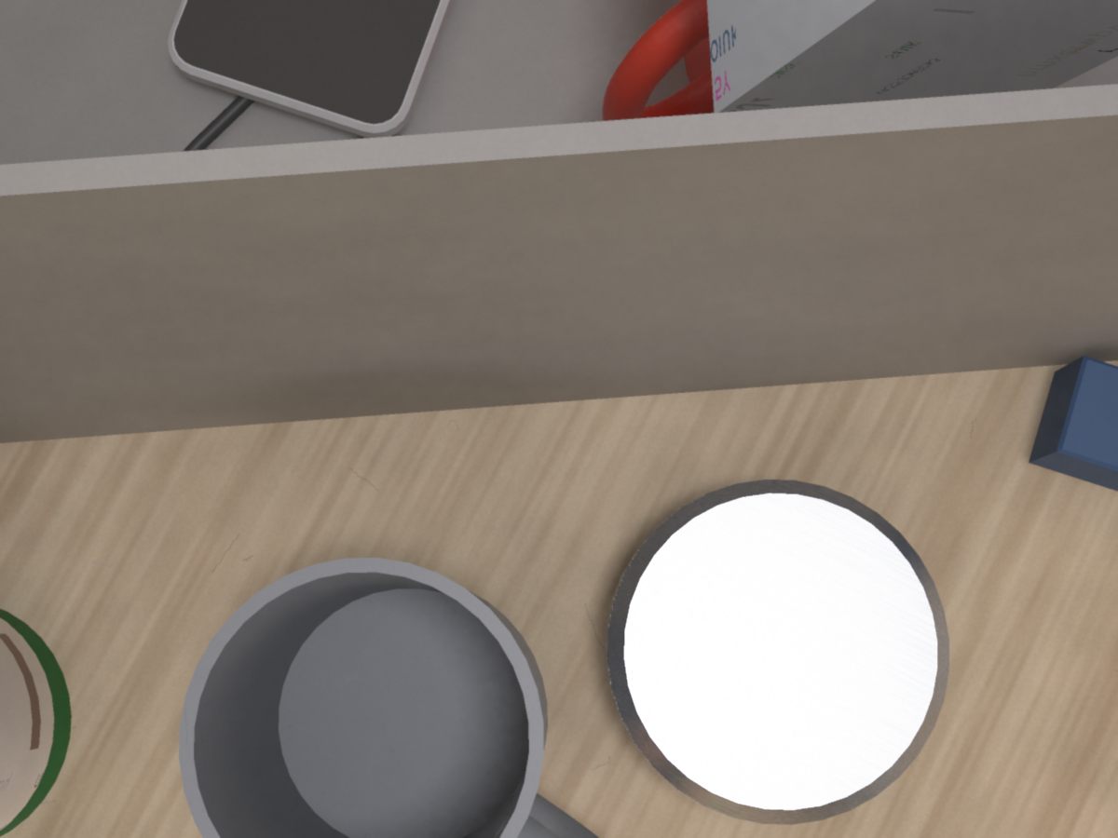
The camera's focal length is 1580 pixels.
How far from the camera would you say pixel [278, 423] is?
43.1 cm from the camera.

If you stretched a string from the can at [777, 652] straight to pixel [341, 633], how long would it be?
Close to 11.6 cm.

Seen from the camera, which is farther off, pixel [761, 86] or pixel [102, 11]?
Pixel [102, 11] is the farther one.

Depth estimate for the can at [777, 652], please.
38.7 cm.

Estimate the real-world distance between pixel [761, 86] and pixel [102, 11].
approx 23.3 cm

